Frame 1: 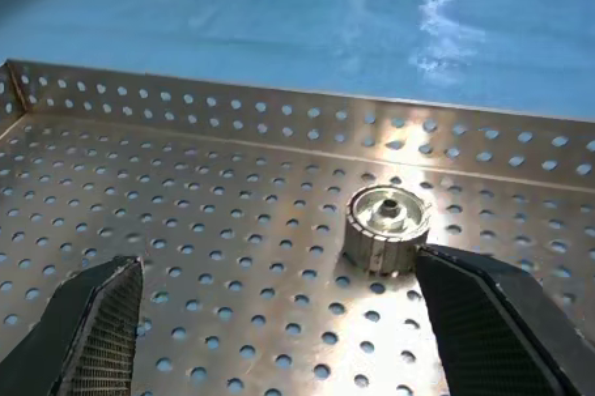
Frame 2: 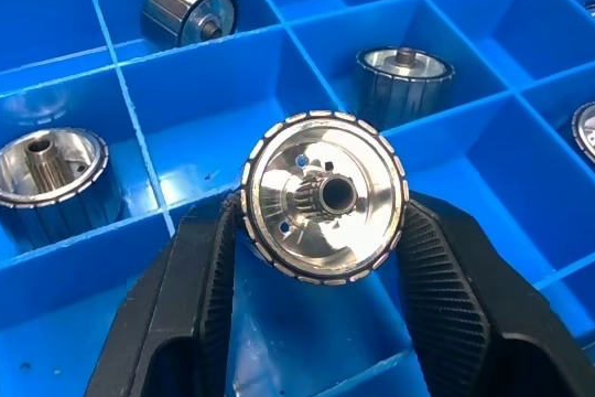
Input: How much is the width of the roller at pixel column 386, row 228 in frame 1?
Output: Somewhere near 0.033 m.
